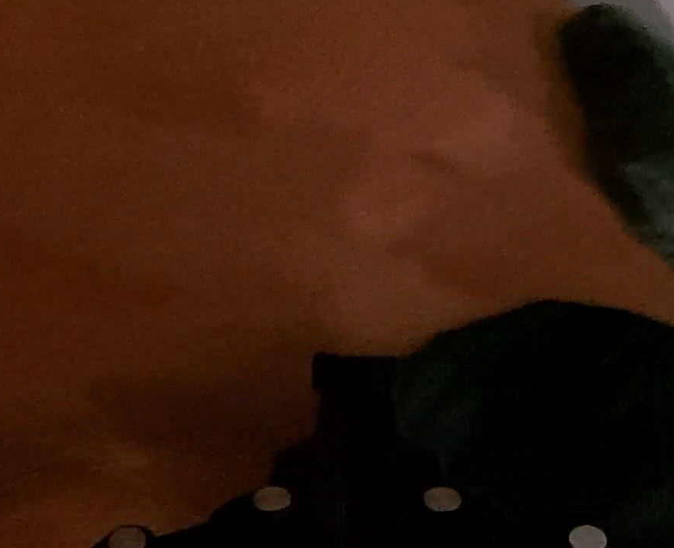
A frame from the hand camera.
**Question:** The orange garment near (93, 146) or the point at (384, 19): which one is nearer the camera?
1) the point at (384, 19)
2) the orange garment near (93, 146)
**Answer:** 2)

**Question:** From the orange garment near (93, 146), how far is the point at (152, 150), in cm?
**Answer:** 2.4 centimeters.

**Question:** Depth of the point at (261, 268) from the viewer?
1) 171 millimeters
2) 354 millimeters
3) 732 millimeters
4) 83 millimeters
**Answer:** 1)

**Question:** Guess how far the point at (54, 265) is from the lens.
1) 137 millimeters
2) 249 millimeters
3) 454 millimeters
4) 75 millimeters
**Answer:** 1)

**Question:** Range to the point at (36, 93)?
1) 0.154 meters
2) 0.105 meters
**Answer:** 1)

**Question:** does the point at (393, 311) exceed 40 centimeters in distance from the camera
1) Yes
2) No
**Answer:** 2)

